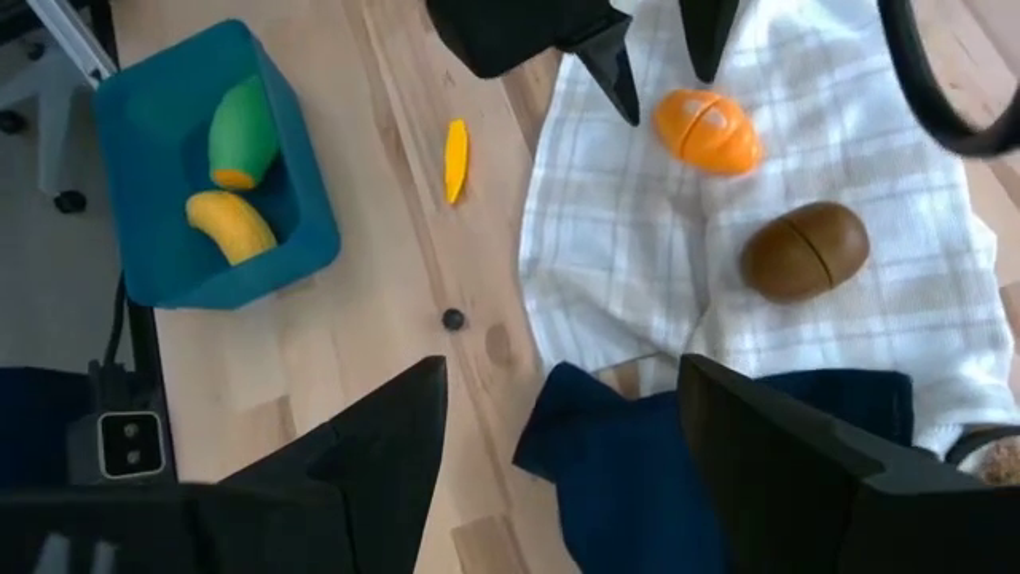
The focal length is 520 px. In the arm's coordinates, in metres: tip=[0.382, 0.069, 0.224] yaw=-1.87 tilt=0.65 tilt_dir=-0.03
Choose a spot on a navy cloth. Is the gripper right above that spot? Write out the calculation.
Navy cloth: pixel (600, 445)
Spot straight below the gripper: (607, 407)
Gap right in the picture ≈ -0.005 m
Gap up in the picture ≈ -0.020 m
Picture right, in the arm's axes = (cos(yaw), sin(yaw)) = (cos(-1.87), sin(-1.87)) = (-0.295, -0.956)
Picture up, in the arm's axes = (-sin(yaw), cos(yaw)) = (0.956, -0.295)
Move = gap right · picture right + gap up · picture up = -0.005 · (-0.295, -0.956) + (-0.020) · (0.956, -0.295) = (-0.018, 0.011) m
Target = tip + move = (0.382, 0.069) + (-0.018, 0.011) = (0.364, 0.080) m
Distance to move = √((-0.018)² + 0.011²) = 0.021 m
Lined up (within 0.02 m)? 0.021 ≥ 0.02, so no
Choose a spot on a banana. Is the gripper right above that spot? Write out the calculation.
Banana: pixel (225, 216)
Spot straight below the gripper: (607, 407)
Gap right in the picture ≈ -0.263 m
Gap up in the picture ≈ 0.132 m
Picture right, in the arm's axes = (cos(yaw), sin(yaw)) = (cos(-1.87), sin(-1.87)) = (-0.295, -0.956)
Picture up, in the arm's axes = (-sin(yaw), cos(yaw)) = (0.956, -0.295)
Move = gap right · picture right + gap up · picture up = -0.263 · (-0.295, -0.956) + 0.132 · (0.956, -0.295) = (0.204, 0.212) m
Target = tip + move = (0.382, 0.069) + (0.204, 0.212) = (0.586, 0.281) m
Distance to move = √(0.204² + 0.212²) = 0.294 m
Lined up (within 0.02 m)? 0.294 ≥ 0.02, so no
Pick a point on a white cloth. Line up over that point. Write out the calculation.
White cloth: pixel (639, 225)
Spot straight below the gripper: (607, 407)
Gap right in the picture ≈ 0.025 m
Gap up in the picture ≈ 0.121 m
Picture right, in the arm's axes = (cos(yaw), sin(yaw)) = (cos(-1.87), sin(-1.87)) = (-0.295, -0.956)
Picture up, in the arm's axes = (-sin(yaw), cos(yaw)) = (0.956, -0.295)
Move = gap right · picture right + gap up · picture up = 0.025 · (-0.295, -0.956) + 0.121 · (0.956, -0.295) = (0.108, -0.060) m
Target = tip + move = (0.382, 0.069) + (0.108, -0.060) = (0.490, 0.009) m
Distance to move = √(0.108² + (-0.060)²) = 0.124 m
Lined up already (within 0.02 m)? 0.124 ≥ 0.02, so no
